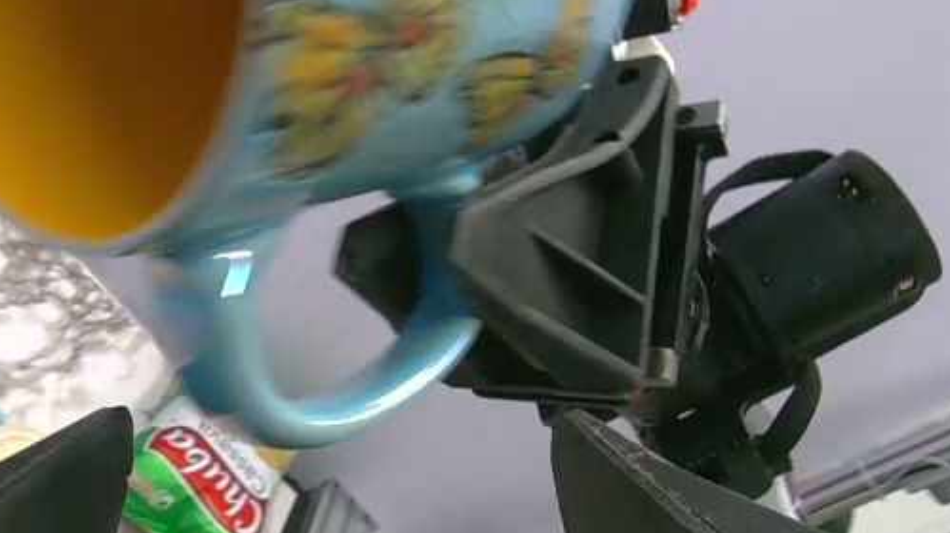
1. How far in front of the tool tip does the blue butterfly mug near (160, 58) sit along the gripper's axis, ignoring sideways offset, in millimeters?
22 mm
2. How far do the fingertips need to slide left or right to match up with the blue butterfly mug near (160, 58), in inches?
left by 1.0 in
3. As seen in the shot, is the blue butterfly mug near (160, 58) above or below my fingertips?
above
